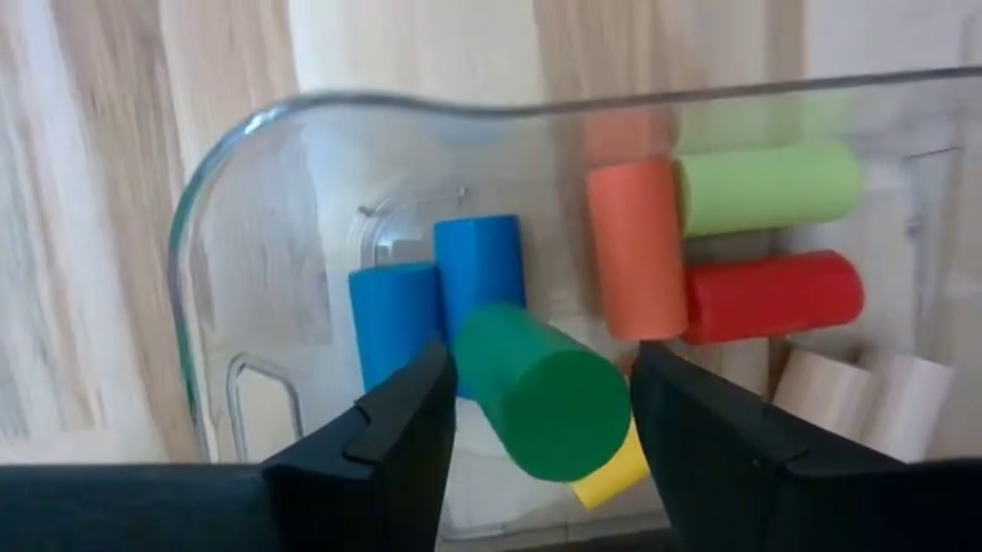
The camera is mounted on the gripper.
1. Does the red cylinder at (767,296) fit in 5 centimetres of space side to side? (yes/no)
yes
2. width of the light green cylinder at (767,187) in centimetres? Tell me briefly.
I'd estimate 2.9 centimetres.
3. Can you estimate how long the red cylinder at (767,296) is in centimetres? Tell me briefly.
6.5 centimetres, roughly.
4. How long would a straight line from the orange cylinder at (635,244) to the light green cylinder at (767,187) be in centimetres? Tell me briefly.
The distance is about 5.1 centimetres.
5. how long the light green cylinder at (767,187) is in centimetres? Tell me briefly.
6.5 centimetres.
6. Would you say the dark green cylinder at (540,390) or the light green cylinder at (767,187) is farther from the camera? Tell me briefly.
The light green cylinder is the more distant one.
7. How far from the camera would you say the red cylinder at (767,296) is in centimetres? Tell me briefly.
I'd estimate 17.5 centimetres.
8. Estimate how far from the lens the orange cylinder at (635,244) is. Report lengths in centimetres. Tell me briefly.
The depth is 17.0 centimetres.
